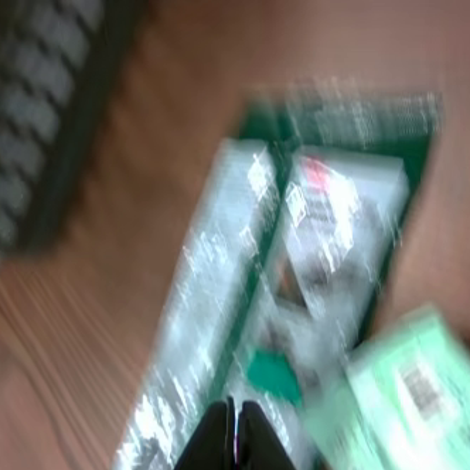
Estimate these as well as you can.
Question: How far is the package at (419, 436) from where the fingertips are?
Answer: 0.130 meters

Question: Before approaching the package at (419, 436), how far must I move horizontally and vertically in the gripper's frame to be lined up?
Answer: 0.077 meters right, 0.078 meters down

